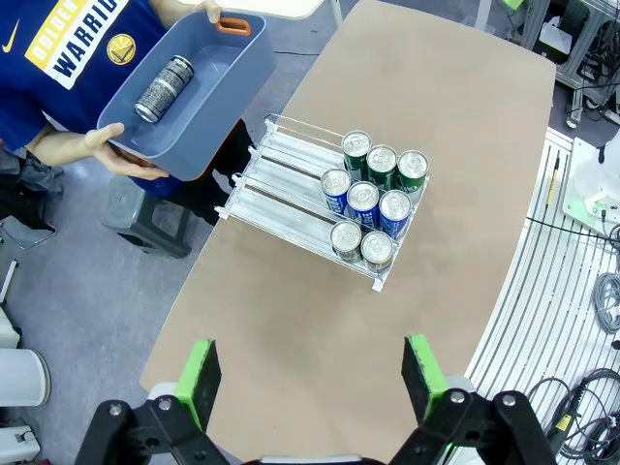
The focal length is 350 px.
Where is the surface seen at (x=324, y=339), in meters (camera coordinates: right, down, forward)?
(0.026, 0.197, 0.644)

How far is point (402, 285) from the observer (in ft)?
2.107

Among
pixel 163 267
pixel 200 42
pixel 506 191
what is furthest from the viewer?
pixel 163 267

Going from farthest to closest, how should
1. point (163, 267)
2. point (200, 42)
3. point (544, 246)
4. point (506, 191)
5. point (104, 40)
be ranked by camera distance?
point (163, 267) > point (544, 246) > point (506, 191) > point (200, 42) > point (104, 40)

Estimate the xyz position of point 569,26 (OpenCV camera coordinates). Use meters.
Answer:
(1.514, -1.223, 1.358)

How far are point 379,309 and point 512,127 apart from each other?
20.02 inches

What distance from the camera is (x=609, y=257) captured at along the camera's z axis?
67.3 centimetres

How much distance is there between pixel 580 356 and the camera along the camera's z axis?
0.632m

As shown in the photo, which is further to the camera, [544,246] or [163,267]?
[163,267]

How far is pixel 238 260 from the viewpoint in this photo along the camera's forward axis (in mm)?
717

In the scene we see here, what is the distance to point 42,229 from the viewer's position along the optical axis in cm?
182.6

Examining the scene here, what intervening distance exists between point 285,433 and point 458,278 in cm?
45.3

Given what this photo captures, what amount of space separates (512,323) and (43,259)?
263.3 centimetres

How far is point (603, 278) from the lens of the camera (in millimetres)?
651

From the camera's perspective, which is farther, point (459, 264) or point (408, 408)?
point (459, 264)

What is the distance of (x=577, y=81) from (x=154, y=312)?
265.1 cm

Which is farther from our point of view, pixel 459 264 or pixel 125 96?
pixel 459 264

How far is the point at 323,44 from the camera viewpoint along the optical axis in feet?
6.457

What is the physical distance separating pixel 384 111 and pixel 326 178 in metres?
0.284

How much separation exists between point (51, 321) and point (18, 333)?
41.5 cm

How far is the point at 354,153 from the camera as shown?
0.576 m

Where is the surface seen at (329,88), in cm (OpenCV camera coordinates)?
(4.6, -35.1, 78.4)

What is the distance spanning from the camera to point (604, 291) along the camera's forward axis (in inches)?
25.34
